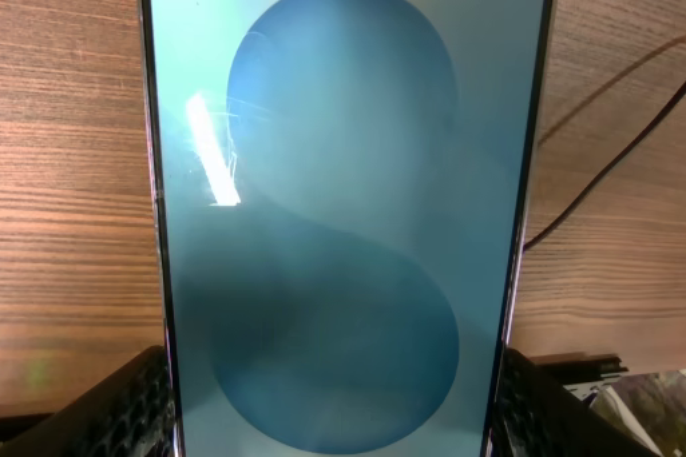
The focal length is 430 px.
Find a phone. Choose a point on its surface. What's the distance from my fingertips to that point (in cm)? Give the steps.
Where the fingertips would meet: pixel (329, 371), depth ~ 9.5 cm
Phone: pixel (343, 90), depth ~ 7.5 cm
Forward = object depth - fingertip depth = 7.5 - 9.5 = -2.0 cm
Right of the fingertips ~ 0.3 cm
Down from the fingertips ~ -5.6 cm
Distance = sqrt(forward**2 + right**2 + down**2) = sqrt((-2.0)**2 + 0.3**2 + (-5.6)**2) = 6.0 cm
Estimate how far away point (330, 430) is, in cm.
9.4
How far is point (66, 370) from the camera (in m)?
0.311
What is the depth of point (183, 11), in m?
0.070
